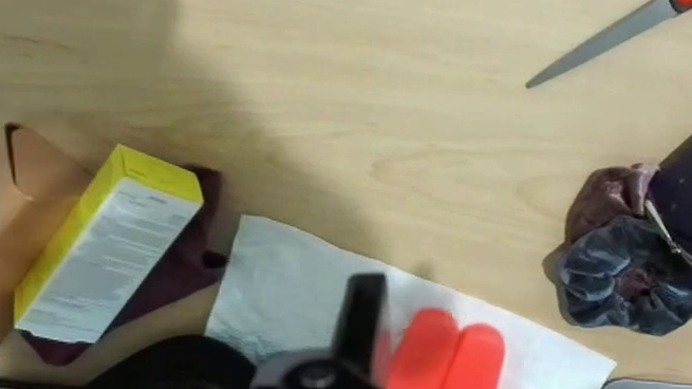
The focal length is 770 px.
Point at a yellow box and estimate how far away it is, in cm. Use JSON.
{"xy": [139, 204], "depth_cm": 44.9}
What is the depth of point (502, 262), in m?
0.523
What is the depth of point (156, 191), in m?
0.449
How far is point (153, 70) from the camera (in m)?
0.472
